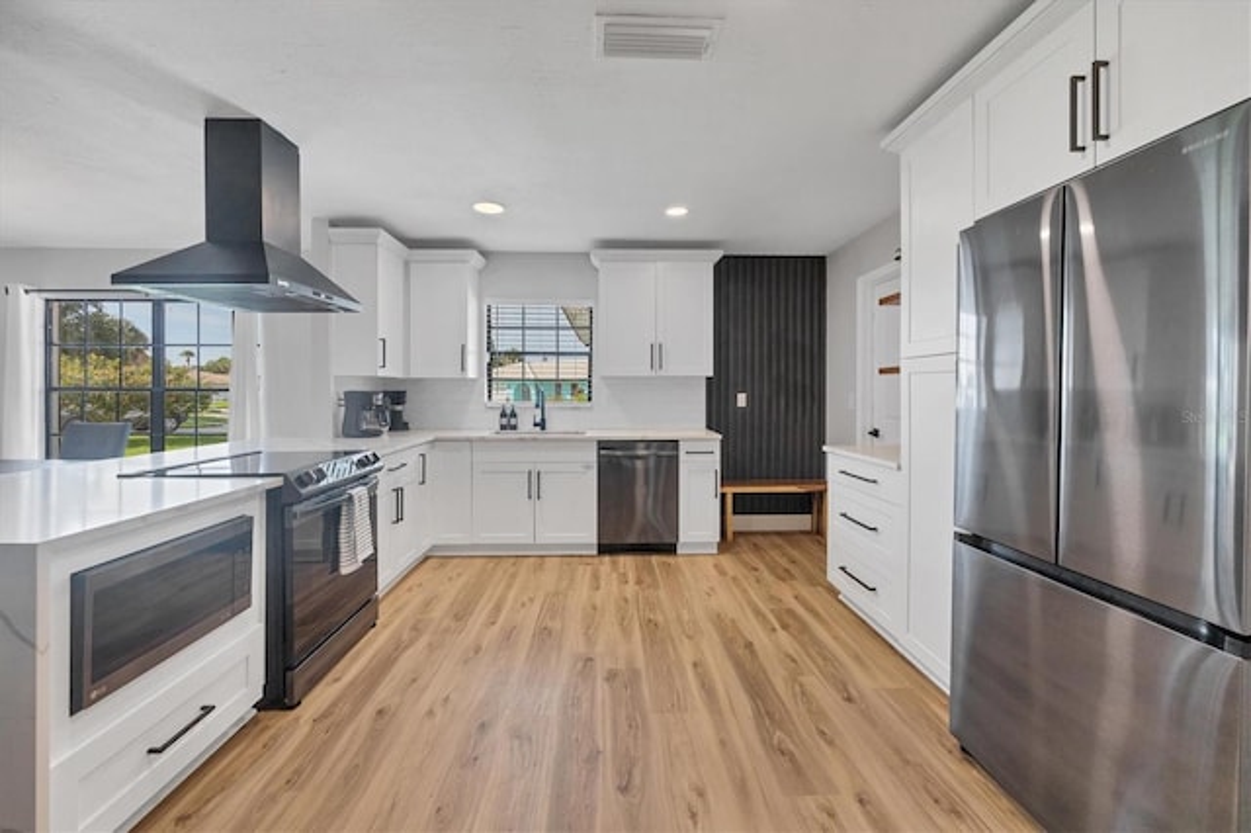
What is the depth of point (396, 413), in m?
4.512
